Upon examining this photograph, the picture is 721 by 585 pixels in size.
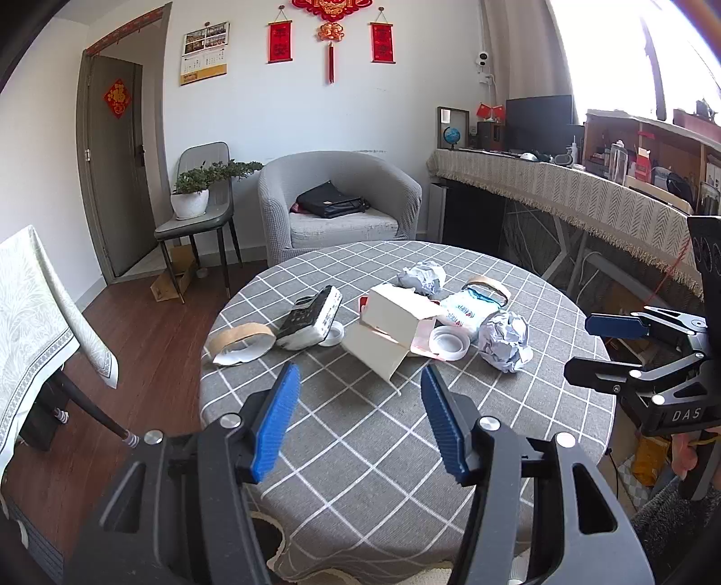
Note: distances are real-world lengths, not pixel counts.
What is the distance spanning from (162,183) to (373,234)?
1457 millimetres

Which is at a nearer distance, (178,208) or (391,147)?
(178,208)

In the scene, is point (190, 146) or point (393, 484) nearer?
point (393, 484)

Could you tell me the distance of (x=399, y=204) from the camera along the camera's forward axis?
1214 mm

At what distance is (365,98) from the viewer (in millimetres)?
1376

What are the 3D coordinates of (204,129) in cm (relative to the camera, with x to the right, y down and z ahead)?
(-94.8, -104.0, 127.8)

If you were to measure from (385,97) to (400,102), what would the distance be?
0.339ft

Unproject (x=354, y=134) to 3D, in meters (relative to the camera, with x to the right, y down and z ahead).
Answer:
(-0.021, -1.006, 1.492)

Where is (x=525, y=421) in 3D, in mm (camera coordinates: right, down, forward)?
(136, 100, 180)

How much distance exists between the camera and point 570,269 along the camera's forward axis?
1018 mm

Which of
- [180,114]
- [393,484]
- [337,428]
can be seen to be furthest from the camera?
[180,114]

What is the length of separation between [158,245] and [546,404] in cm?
308.2

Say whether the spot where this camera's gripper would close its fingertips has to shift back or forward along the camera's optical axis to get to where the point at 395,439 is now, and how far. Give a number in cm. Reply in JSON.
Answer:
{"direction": "forward", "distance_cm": 5.0}

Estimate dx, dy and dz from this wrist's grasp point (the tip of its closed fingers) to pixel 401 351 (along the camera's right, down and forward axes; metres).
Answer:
(0.032, 0.005, 0.072)

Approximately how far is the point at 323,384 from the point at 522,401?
17.6 centimetres

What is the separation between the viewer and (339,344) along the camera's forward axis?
0.275m

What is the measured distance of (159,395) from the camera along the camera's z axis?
0.785m

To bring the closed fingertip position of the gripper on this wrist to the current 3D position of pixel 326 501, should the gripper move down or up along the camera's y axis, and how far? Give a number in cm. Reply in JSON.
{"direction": "down", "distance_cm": 9.3}

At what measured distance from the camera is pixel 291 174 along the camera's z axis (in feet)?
4.525

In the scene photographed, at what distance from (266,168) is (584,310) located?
1.662 meters

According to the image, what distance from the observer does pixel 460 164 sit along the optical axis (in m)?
1.344

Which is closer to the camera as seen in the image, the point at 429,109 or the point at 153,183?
the point at 429,109

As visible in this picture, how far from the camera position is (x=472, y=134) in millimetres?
1532

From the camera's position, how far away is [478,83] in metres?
1.365

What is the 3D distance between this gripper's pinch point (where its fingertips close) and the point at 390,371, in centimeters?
7.5

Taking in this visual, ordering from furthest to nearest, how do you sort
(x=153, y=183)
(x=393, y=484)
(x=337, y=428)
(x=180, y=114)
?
1. (x=153, y=183)
2. (x=180, y=114)
3. (x=337, y=428)
4. (x=393, y=484)

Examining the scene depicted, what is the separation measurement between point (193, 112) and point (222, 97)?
21.4 cm
